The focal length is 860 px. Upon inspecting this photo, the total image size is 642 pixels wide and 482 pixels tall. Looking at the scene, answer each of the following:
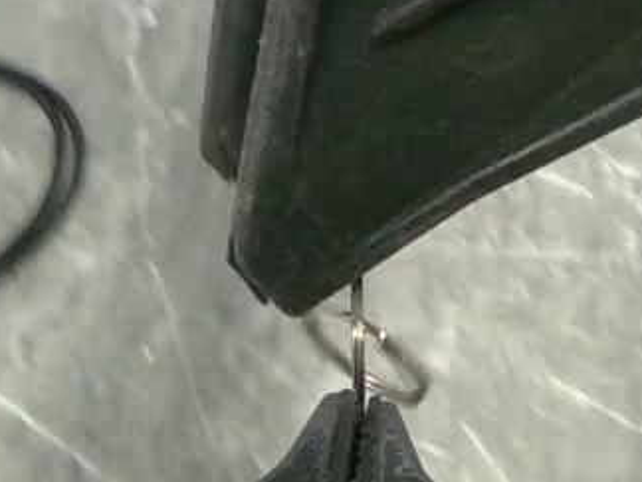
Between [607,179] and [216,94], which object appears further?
[607,179]

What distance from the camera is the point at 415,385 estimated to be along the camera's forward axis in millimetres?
337

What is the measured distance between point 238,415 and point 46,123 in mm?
190

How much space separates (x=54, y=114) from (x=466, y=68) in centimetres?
37.2

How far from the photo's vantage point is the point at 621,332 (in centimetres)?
34.0

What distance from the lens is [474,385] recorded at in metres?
0.334

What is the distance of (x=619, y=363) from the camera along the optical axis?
331 mm

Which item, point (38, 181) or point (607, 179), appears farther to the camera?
point (38, 181)

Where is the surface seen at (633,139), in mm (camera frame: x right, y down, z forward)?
(146, -47, 393)

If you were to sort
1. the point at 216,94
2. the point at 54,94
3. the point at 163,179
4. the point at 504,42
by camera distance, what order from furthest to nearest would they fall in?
the point at 54,94 > the point at 163,179 > the point at 216,94 > the point at 504,42

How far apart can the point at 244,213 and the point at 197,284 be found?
0.915 ft

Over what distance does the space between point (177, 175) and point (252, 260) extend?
315 mm

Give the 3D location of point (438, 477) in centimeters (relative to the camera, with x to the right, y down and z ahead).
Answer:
(4.5, 8.9, 31.5)

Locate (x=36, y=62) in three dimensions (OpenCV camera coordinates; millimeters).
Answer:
(-145, -91, 466)

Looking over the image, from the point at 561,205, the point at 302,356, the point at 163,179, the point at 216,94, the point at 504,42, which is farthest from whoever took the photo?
the point at 163,179

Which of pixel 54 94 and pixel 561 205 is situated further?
pixel 54 94

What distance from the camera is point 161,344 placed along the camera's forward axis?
0.363m

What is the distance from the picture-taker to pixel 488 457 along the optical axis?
317 millimetres

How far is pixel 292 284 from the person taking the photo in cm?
10.6

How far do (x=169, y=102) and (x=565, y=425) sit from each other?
0.818 ft

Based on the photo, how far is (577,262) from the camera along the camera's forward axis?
1.182 ft

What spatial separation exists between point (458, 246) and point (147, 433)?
15.1cm

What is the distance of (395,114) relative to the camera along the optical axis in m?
0.098
